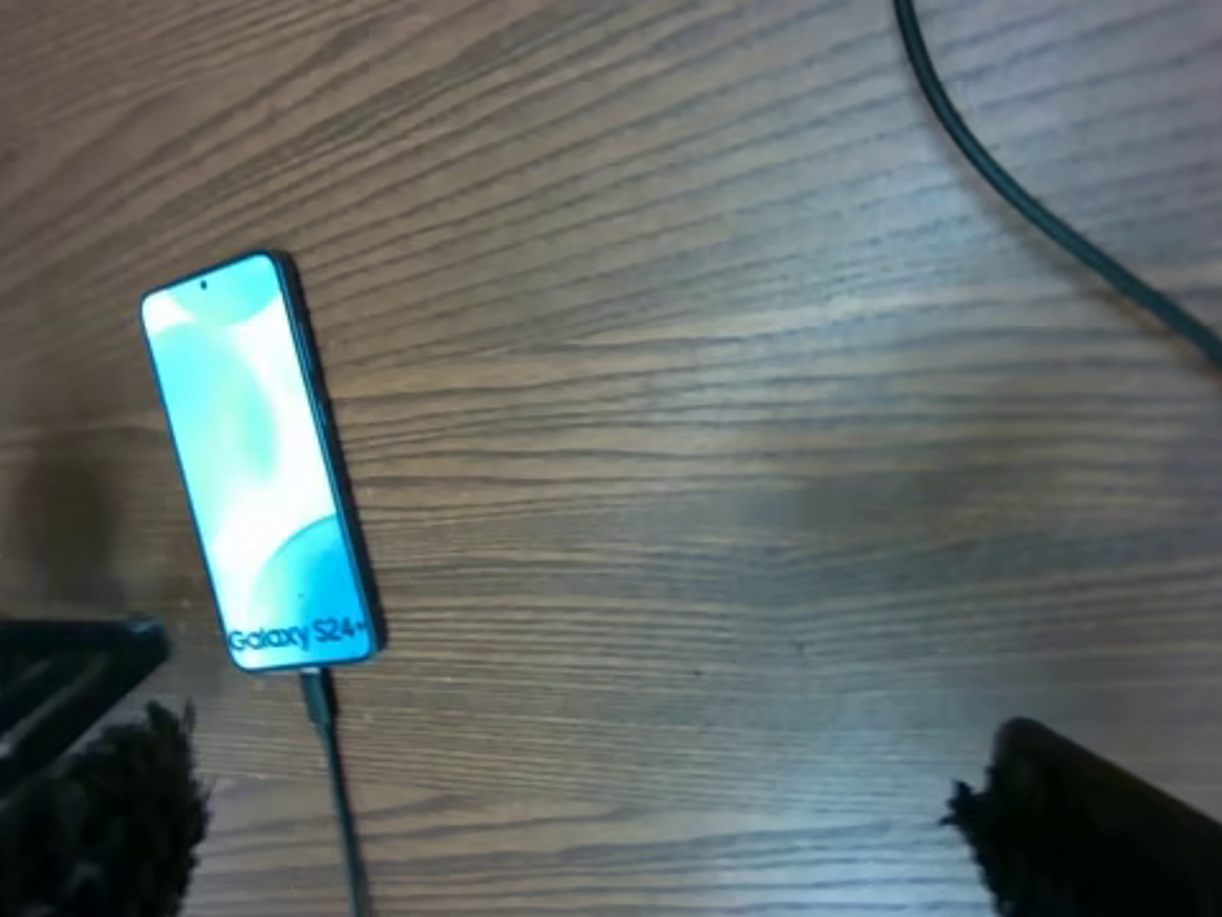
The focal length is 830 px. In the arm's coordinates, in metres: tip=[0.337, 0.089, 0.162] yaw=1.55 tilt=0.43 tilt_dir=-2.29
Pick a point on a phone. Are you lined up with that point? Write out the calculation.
Phone: at (225, 327)
Going straight down, the gripper lands at: (794, 486)
Error right in the picture ~ -0.216 m
Error up in the picture ~ 0.048 m
Picture right, in the arm's axes = (cos(yaw), sin(yaw)) = (cos(1.55), sin(1.55)) = (0.021, 1.000)
Picture up, in the arm's axes = (-sin(yaw), cos(yaw)) = (-1.000, 0.021)
Move = error right * picture right + error up * picture up = -0.216 * (0.021, 1.000) + 0.048 * (-1.000, 0.021) = (-0.053, -0.215) m
Goal = tip + move = (0.337, 0.089) + (-0.053, -0.215) = (0.284, -0.126) m
Distance to move = sqrt((-0.053)**2 + (-0.215)**2) = 0.221 m
Lined up (within 0.02 m)? 0.221 >= 0.02, so no
